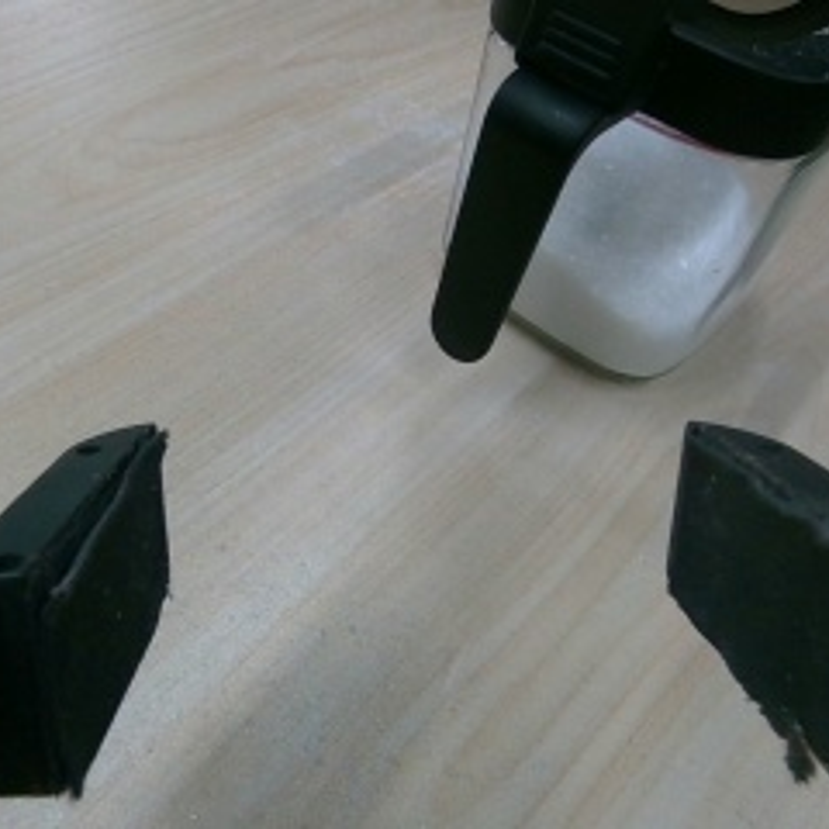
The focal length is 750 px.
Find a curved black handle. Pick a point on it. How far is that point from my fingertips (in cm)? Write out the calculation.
Where the fingertips would meet: at (426, 464), depth ~ 11.4 cm
Curved black handle: at (544, 126), depth ~ 12.8 cm
Forward = object depth - fingertip depth = 12.8 - 11.4 = 1.4 cm
Right of the fingertips ~ 2.1 cm
Down from the fingertips ~ -5.7 cm
Distance = sqrt(forward**2 + right**2 + down**2) = sqrt(1.4**2 + 2.1**2 + (-5.7)**2) = 6.2 cm
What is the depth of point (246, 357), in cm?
18.3
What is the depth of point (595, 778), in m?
0.131
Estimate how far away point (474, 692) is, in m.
0.139
